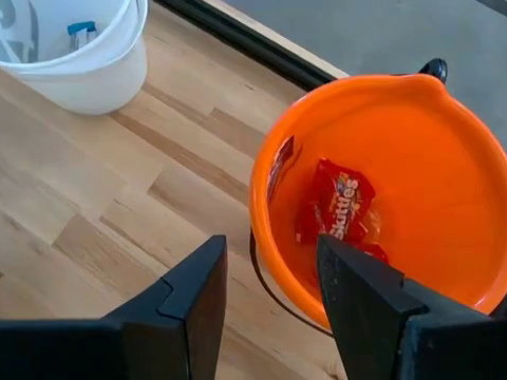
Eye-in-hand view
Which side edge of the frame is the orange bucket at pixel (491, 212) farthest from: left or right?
Left.
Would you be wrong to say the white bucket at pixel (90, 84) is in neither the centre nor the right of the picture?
No.
